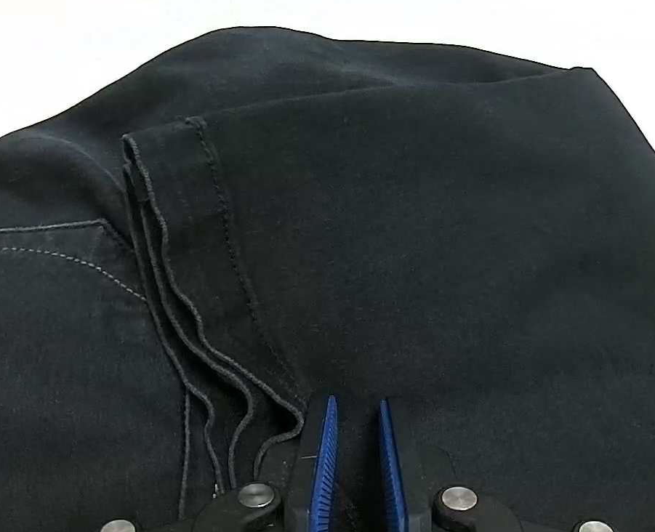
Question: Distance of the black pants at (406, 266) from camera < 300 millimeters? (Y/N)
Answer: Y

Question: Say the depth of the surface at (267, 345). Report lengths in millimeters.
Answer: 139 millimeters.

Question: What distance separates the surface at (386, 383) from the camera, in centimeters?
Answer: It's roughly 13.8 centimeters from the lens.

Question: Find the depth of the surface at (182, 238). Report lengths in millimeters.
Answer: It's roughly 147 millimeters from the lens.

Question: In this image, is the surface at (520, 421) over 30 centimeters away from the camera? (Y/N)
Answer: N

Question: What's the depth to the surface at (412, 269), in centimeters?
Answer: Around 15.1 centimeters.

